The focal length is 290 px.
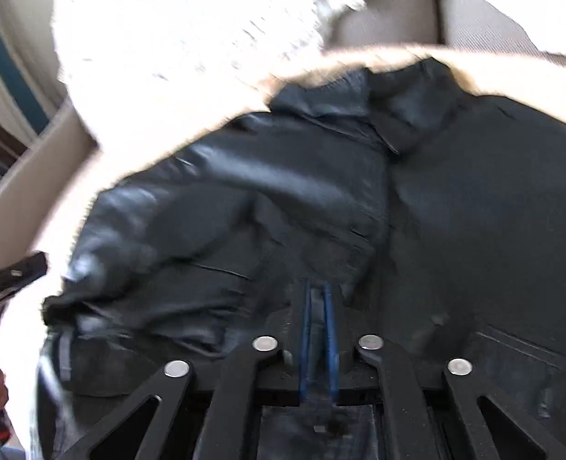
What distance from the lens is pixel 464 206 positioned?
0.165 meters

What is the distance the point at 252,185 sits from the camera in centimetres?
24.8

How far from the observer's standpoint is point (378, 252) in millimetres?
173

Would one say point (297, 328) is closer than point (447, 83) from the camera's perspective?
Yes

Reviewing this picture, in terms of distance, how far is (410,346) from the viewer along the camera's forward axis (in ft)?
0.436

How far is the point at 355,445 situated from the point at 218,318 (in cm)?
11.9

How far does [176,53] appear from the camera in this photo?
14.13 inches

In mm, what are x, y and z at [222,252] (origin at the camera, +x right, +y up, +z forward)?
(-46, -17, 215)

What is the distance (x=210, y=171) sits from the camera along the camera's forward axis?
11.01 inches

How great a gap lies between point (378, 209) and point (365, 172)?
0.119 feet

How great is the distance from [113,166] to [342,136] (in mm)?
385

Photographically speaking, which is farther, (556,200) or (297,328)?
(556,200)

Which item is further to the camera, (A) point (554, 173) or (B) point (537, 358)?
(A) point (554, 173)

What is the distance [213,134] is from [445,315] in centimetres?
28.8

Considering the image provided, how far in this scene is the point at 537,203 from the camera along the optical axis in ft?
0.454

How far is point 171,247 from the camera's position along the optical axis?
22.8cm

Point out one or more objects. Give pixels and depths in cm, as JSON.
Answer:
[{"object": "jacket", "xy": [502, 206], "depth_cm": 15.2}]

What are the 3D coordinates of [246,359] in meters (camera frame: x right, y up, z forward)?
(-0.010, -0.035, 0.072)
